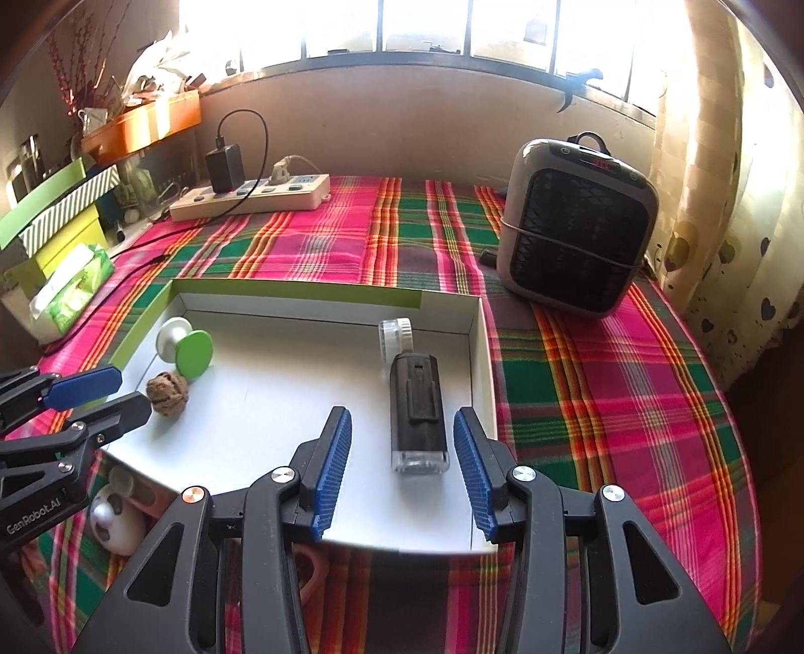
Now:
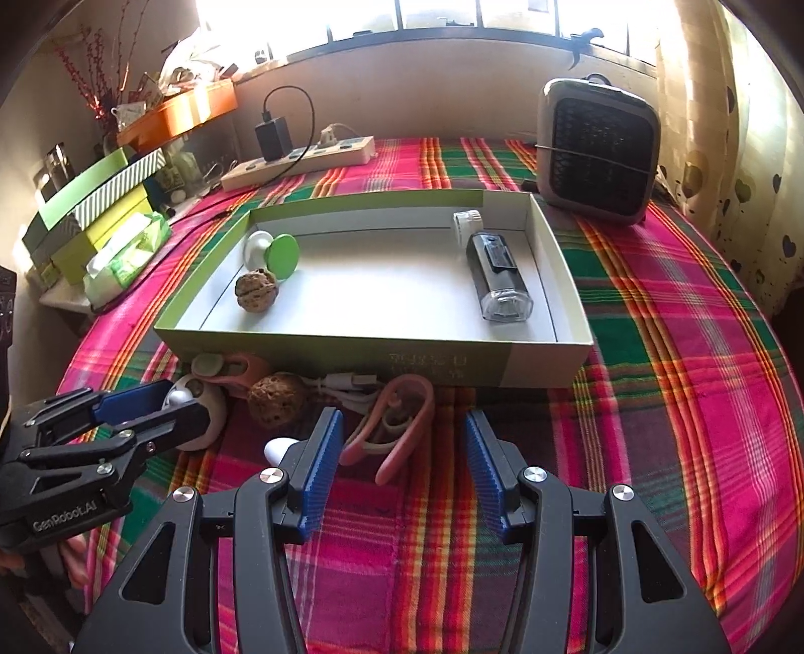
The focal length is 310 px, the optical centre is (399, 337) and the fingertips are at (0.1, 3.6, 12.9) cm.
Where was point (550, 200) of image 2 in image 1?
[509, 286]
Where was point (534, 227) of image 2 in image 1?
[476, 340]
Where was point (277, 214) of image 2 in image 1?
[201, 287]
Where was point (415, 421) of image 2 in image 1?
[306, 586]
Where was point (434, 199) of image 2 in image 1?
[365, 295]
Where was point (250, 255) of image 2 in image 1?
[163, 347]
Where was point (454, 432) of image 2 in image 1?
[346, 593]
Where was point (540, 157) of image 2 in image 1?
[504, 235]
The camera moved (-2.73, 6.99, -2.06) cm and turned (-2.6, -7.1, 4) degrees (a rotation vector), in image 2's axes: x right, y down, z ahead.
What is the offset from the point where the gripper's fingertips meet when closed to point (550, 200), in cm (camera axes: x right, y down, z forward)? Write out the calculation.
Match in image 1: (509, 286)
Lens distortion: too large to triangulate
Depth ≈ 24.6 cm
Right of the camera ≈ 14.3 cm
Down from the camera ≈ -12.9 cm
Offset = (right, down, depth) - fingertips = (14.3, -12.9, 24.6) - (0.1, 3.6, 12.9) = (14.2, -16.5, 11.7) cm
Would the fingertips close on that exact spot? no
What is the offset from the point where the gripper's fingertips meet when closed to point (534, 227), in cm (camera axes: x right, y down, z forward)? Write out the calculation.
Match in image 1: (476, 340)
Lens distortion: too large to triangulate
Depth ≈ 19.5 cm
Right of the camera ≈ 9.6 cm
Down from the camera ≈ -7.8 cm
Offset = (right, down, depth) - fingertips = (9.6, -7.8, 19.5) - (0.1, 3.6, 12.9) = (9.5, -11.4, 6.6) cm
Would the fingertips close on that exact spot? no
